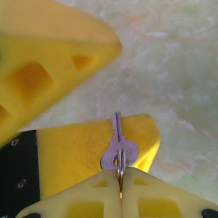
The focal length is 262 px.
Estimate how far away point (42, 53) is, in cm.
6.0
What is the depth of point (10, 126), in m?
0.06
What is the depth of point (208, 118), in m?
0.24
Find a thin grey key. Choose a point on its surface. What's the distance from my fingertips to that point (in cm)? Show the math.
Where the fingertips would meet: pixel (120, 182), depth ~ 9.3 cm
Thin grey key: pixel (116, 140), depth ~ 10.4 cm
Ahead = object depth - fingertip depth = 10.4 - 9.3 = 1.1 cm
Right of the fingertips ~ -0.1 cm
Down from the fingertips ~ -1.2 cm
Total distance = sqrt(ahead**2 + right**2 + down**2) = sqrt(1.1**2 + (-0.1)**2 + (-1.2)**2) = 1.6 cm
